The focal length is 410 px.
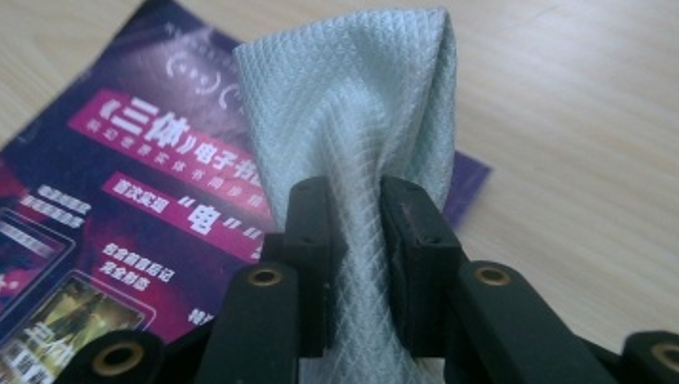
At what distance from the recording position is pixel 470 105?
197 millimetres

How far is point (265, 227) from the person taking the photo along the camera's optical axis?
16.2 cm

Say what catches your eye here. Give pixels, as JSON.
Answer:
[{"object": "cloth", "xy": [360, 134]}]

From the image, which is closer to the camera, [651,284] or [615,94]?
[651,284]

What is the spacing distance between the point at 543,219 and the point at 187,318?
14.1cm

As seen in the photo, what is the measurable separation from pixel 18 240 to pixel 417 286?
0.169 meters

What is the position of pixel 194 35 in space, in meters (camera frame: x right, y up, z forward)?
(-0.076, 0.083, 0.211)

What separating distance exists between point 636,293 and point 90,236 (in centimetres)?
20.8

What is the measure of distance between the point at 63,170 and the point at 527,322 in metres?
0.192

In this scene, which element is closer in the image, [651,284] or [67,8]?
[651,284]

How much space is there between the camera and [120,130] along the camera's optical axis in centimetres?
18.6

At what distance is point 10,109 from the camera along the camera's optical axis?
0.208 m

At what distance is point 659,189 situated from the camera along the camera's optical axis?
0.174 metres

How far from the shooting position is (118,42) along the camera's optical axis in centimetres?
21.2

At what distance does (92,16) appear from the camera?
0.240 metres

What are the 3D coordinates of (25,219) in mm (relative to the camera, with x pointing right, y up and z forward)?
(-132, -12, 166)

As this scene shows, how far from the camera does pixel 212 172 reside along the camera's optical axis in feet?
0.572

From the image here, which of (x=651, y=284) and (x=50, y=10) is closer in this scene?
(x=651, y=284)
